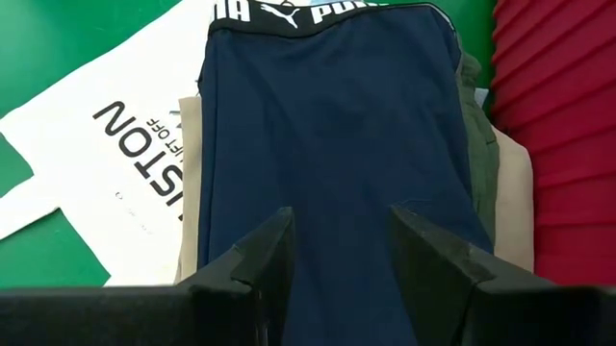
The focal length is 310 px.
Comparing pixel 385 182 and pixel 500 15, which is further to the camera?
pixel 500 15

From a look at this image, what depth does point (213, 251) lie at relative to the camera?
200 millimetres

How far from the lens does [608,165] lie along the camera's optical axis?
210 millimetres

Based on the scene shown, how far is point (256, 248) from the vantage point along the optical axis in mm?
73

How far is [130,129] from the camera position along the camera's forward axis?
0.314 meters

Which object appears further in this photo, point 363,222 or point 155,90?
point 155,90

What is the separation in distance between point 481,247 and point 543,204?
111mm

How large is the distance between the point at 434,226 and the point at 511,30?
1.238 ft

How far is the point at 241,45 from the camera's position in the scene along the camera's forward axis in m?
0.228

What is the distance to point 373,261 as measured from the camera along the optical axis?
0.203 meters

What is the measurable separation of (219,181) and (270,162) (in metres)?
0.036

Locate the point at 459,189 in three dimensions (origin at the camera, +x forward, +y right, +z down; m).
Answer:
(0.200, 0.099, 0.011)

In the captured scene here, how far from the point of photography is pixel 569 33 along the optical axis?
267 mm

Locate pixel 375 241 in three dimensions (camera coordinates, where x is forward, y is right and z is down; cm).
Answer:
(20.5, 4.6, 4.5)

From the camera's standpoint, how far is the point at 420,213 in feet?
0.662

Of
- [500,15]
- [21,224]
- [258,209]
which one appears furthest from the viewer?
[500,15]

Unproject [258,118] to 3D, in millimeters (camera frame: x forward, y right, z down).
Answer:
(216, -32, -37)

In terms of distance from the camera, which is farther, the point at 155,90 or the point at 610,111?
the point at 155,90

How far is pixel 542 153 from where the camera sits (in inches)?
10.69

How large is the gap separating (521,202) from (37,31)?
1.621ft

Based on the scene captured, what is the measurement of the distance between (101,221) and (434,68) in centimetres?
31.4

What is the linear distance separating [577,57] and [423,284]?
285 millimetres

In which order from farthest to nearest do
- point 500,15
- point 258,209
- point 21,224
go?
1. point 500,15
2. point 21,224
3. point 258,209
